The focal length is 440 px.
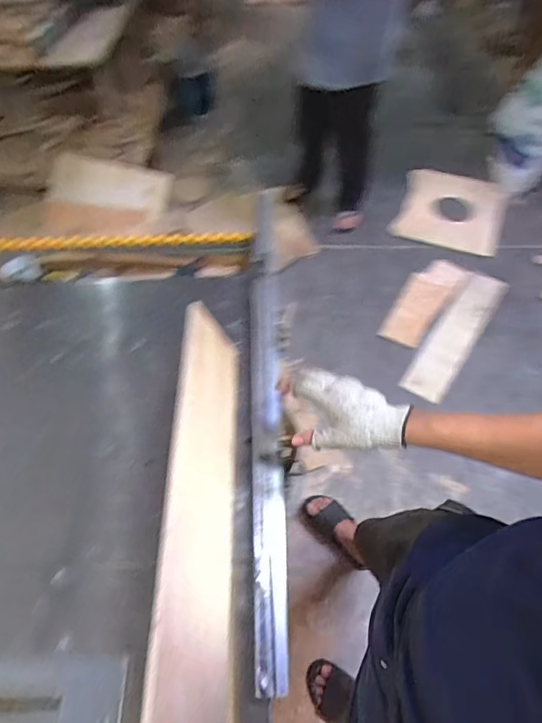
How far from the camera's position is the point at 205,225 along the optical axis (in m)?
2.01

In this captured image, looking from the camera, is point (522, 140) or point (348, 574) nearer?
point (348, 574)

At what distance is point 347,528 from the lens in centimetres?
122.4

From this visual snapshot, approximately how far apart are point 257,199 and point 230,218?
0.503 feet

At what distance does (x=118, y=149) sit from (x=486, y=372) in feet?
6.08

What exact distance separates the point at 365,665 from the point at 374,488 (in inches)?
36.31

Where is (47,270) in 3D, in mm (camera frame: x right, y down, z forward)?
(-531, -215, 1036)

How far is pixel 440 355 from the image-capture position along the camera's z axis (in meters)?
1.54

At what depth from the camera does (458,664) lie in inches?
12.50

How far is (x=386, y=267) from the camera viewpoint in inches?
69.14

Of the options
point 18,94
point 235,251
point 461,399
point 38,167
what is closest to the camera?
point 235,251

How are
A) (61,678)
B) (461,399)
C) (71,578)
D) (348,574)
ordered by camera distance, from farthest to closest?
(461,399) > (348,574) > (71,578) > (61,678)

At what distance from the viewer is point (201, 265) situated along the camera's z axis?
101.4cm

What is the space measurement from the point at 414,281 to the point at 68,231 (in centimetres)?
144.5

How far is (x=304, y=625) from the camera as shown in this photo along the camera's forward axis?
1.17 m

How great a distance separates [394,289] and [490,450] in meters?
1.30

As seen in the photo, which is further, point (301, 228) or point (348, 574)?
point (301, 228)

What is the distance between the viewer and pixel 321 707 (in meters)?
1.06

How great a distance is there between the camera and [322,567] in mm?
1244

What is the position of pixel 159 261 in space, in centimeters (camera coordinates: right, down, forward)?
(-26.0, -23.3, 102.0)

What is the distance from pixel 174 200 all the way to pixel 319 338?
947 millimetres

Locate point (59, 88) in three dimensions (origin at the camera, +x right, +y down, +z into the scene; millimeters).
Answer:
(-861, -1109, 1777)
